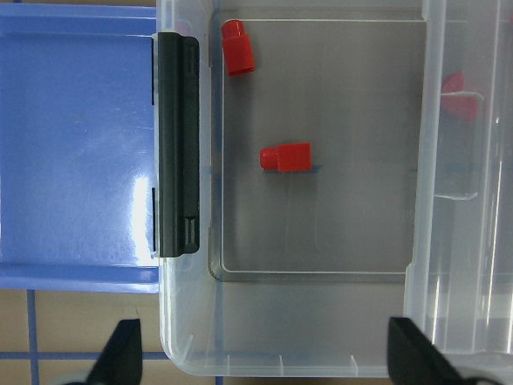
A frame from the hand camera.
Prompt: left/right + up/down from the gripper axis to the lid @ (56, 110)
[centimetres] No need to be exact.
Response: 23 to the left, 10 up

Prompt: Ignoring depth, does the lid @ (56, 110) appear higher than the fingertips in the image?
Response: yes

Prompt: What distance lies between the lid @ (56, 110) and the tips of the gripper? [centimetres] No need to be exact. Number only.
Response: 43

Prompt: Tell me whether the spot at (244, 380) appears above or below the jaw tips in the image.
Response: below

